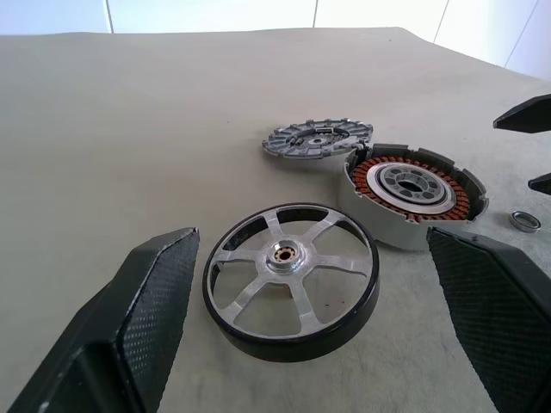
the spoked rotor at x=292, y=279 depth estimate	0.143 metres
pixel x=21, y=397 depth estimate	0.049 metres
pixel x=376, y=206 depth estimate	0.196 metres
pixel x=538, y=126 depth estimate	0.231 metres
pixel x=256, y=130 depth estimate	0.313 metres
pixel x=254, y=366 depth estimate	0.140 metres
